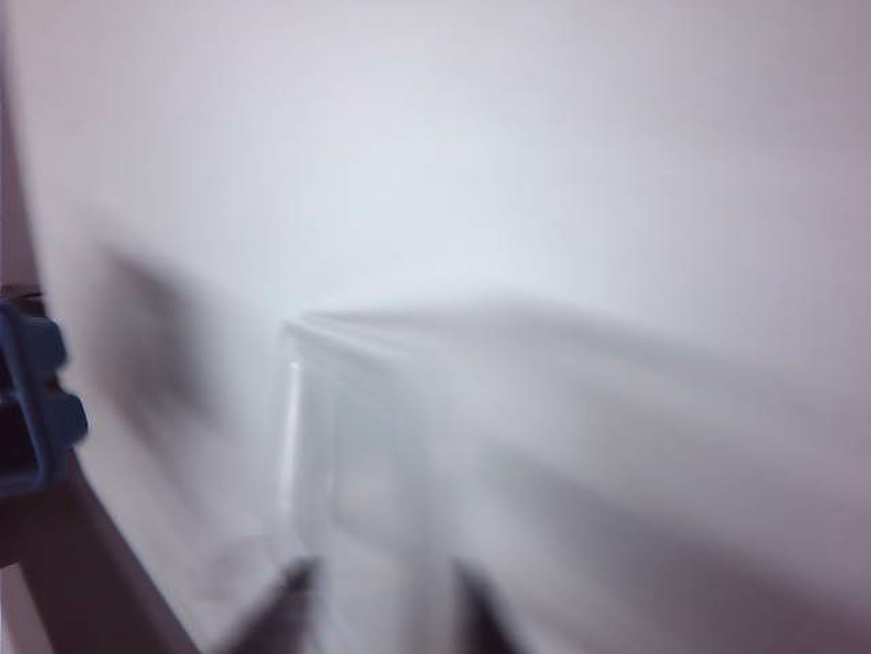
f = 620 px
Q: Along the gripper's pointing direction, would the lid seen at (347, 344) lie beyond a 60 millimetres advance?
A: yes
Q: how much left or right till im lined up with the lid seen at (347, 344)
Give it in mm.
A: 21 left
